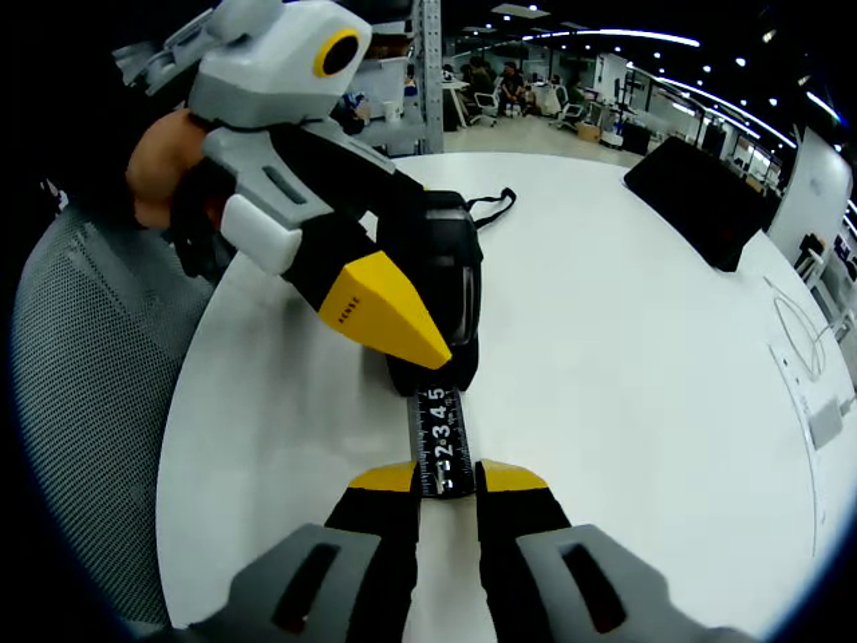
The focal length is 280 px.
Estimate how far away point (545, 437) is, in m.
0.13
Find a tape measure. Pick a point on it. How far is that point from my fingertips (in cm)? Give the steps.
Where the fingertips would meet: at (447, 458), depth ≈ 12.5 cm
Tape measure: at (438, 438), depth ≈ 11.7 cm
Ahead = object depth - fingertip depth = 11.7 - 12.5 = -0.8 cm
Right of the fingertips ≈ -0.4 cm
Down from the fingertips ≈ -1.4 cm
Total distance = √(ahead² + right² + down²) = √((-0.8)² + (-0.4)² + (-1.4)²) = 1.7 cm
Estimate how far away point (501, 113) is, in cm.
372.8
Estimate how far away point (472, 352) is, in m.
0.13
